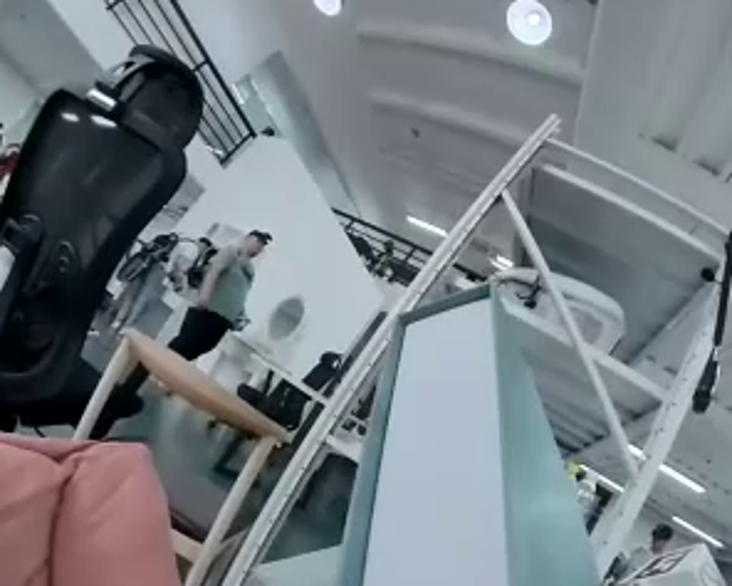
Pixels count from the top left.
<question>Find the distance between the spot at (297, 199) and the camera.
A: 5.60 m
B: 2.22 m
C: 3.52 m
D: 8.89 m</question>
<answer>A: 5.60 m</answer>
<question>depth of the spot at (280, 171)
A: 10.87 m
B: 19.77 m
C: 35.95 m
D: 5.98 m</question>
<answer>D: 5.98 m</answer>
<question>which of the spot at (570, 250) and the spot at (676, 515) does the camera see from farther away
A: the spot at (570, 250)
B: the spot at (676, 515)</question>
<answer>B: the spot at (676, 515)</answer>
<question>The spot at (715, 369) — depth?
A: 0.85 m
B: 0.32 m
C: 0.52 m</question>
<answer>C: 0.52 m</answer>
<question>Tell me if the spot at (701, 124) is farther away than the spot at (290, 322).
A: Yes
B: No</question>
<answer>B: No</answer>
